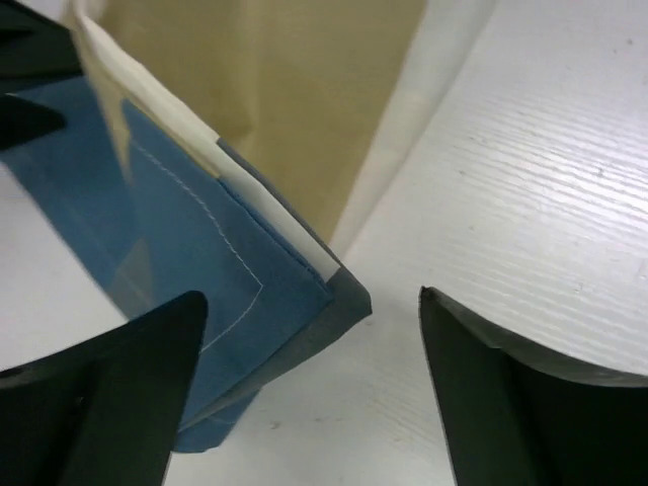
the depth at the point at (261, 168)? Use a full sentence.
From the viewpoint of this photo, the point at (261, 168) is 23.2 cm away.
Give an estimate of the distance between the point at (261, 168) and the point at (623, 244). Use a full sentence.
The direct distance between the point at (261, 168) and the point at (623, 244) works out to 18.4 cm.
What depth would a depth sensor at the camera report for the point at (205, 70)? Use a full sentence.
Measured from the camera, the point at (205, 70) is 24.4 cm away.
Let me know the depth of the point at (56, 14). Use a full sentence.
The distance between the lens and the point at (56, 14) is 28.6 cm.
Camera-to-point at (623, 244) range? Use a full sentence.
In camera coordinates, the point at (623, 244) has a depth of 17.6 cm.
